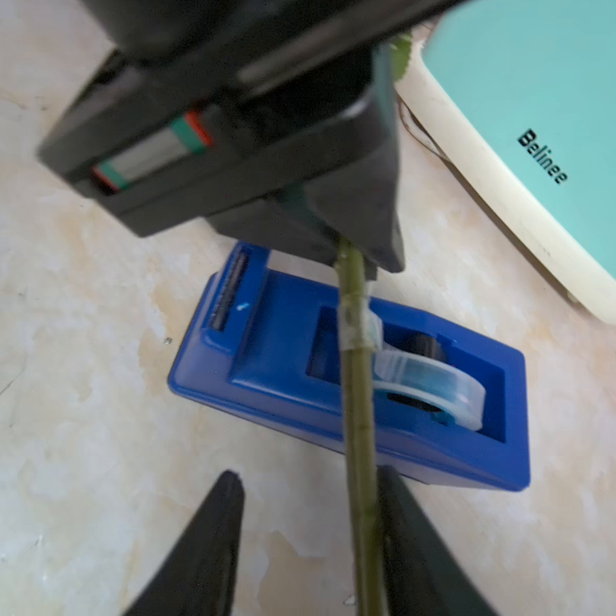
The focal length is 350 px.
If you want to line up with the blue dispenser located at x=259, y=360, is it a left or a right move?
My answer: left.
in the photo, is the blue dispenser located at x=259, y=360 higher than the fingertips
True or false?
True.
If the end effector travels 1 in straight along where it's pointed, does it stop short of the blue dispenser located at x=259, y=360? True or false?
true
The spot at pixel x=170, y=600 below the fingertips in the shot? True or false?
True.
